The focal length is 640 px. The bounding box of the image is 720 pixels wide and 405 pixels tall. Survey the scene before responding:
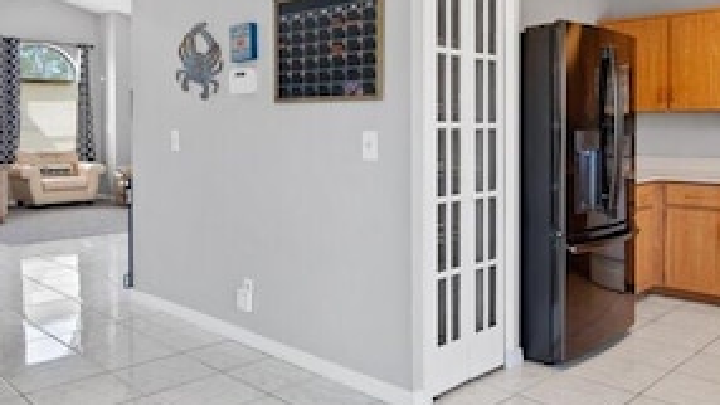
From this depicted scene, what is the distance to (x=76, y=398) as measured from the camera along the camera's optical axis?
125 inches

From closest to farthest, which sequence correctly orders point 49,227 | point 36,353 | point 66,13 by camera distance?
point 36,353 < point 49,227 < point 66,13

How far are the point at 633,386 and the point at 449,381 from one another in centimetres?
92

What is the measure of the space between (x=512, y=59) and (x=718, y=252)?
2.33 metres

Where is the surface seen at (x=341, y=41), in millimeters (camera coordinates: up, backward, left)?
(790, -3023, 87)

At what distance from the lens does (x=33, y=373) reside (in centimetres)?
346

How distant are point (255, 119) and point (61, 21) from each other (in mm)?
8101

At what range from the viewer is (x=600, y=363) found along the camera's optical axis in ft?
11.5

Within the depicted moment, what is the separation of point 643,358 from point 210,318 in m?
2.52

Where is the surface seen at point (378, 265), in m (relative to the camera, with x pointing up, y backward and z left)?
(-0.27, -3.02, -0.09)

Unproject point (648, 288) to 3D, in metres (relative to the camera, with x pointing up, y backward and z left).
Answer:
(-0.61, -4.75, -2.13)

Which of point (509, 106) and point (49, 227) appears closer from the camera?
point (509, 106)

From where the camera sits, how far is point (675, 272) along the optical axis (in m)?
4.66

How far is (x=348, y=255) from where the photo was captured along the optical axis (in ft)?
10.3

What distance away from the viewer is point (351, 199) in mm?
3094

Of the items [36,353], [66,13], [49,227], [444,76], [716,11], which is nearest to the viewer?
[444,76]

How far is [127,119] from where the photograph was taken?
10.7 meters

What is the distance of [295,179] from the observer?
3.37 meters

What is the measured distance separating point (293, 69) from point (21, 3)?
8.29m

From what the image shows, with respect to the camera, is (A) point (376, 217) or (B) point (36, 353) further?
(B) point (36, 353)

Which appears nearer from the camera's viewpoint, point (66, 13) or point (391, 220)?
point (391, 220)

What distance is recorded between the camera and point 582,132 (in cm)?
335

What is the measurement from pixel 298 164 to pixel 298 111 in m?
0.28
